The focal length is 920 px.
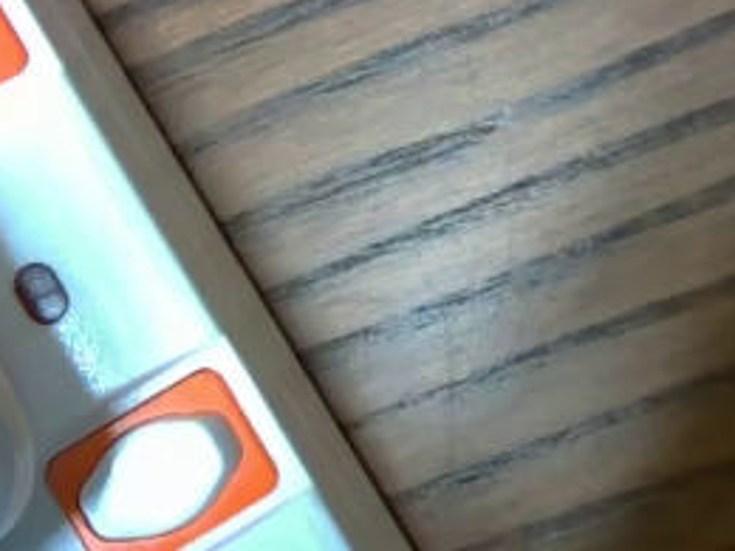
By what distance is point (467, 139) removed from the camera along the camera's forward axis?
114 mm

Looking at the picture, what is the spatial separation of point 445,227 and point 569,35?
2.7 centimetres

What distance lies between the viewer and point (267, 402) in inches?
3.93

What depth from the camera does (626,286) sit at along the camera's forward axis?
0.109 meters

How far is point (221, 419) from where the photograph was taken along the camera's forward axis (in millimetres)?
98

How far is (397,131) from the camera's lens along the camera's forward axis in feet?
0.380

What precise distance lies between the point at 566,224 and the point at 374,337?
0.028 metres

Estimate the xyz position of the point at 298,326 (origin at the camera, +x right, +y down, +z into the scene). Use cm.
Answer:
(-0.9, 0.7, 11.9)

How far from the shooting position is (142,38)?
0.124 metres

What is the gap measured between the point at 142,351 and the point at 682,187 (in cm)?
6.4

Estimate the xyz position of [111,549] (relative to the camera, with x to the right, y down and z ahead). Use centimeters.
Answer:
(-2.7, 2.9, 9.8)

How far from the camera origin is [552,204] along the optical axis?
111mm

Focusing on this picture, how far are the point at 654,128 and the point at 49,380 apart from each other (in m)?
0.074

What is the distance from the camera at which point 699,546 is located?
0.106m

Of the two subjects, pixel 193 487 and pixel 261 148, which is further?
pixel 261 148

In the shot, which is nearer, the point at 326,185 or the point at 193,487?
the point at 193,487

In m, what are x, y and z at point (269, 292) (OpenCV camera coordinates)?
(-0.012, 0.002, 0.120)

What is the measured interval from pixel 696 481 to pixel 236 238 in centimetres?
6.5

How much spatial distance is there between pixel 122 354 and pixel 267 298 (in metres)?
0.025

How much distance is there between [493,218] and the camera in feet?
0.370
